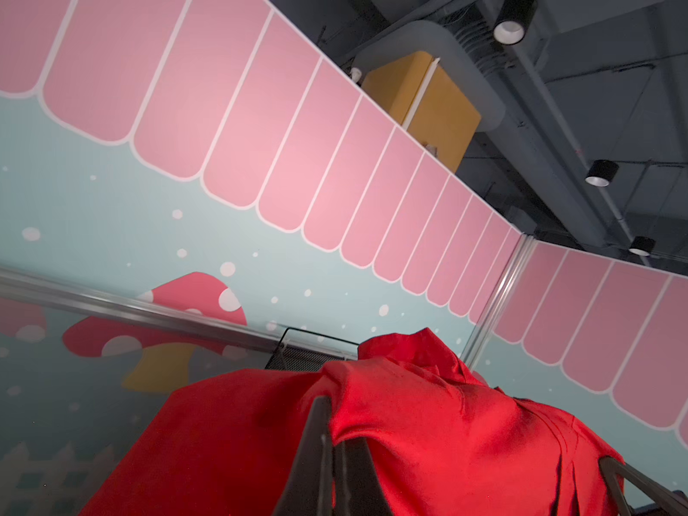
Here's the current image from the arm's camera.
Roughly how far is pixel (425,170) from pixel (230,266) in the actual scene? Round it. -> 50 cm
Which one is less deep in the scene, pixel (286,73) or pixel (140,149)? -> pixel (140,149)
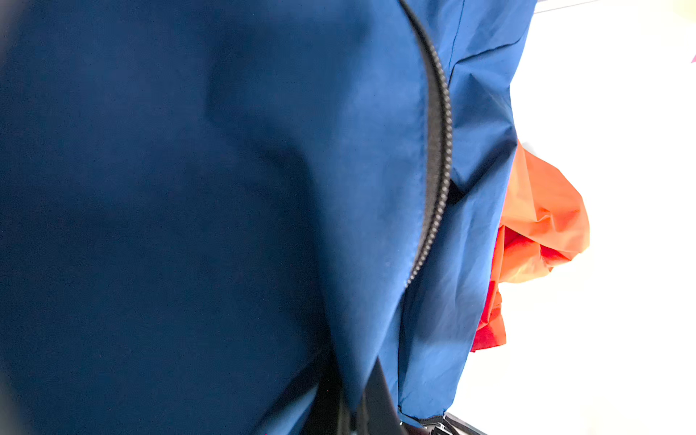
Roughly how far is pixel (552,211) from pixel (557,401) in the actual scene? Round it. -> 47 cm
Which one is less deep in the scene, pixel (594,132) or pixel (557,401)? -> pixel (594,132)
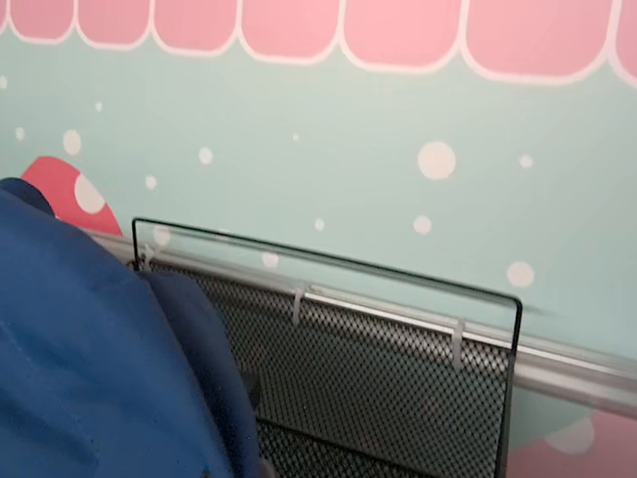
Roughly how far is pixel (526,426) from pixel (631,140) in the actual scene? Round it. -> 24 cm
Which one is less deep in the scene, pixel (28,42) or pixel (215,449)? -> pixel (215,449)
